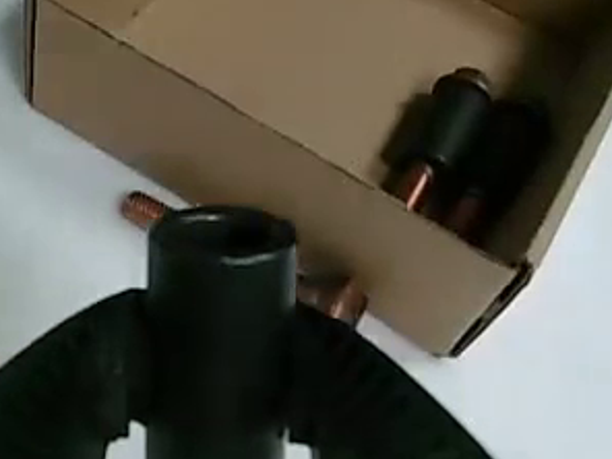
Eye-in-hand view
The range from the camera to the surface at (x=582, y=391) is 280 mm.
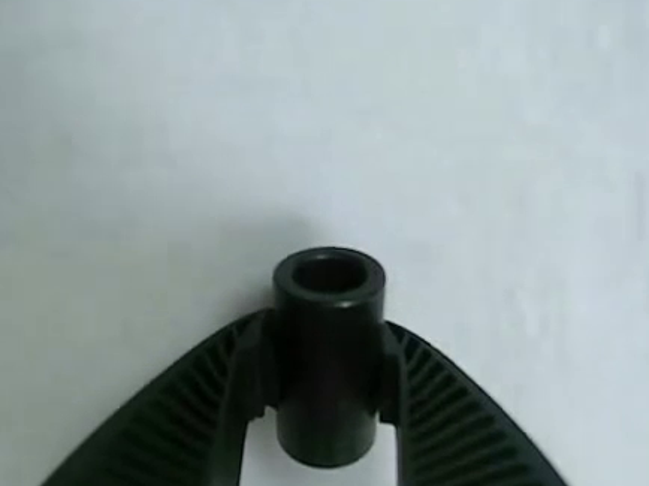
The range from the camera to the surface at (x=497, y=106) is 123 mm.
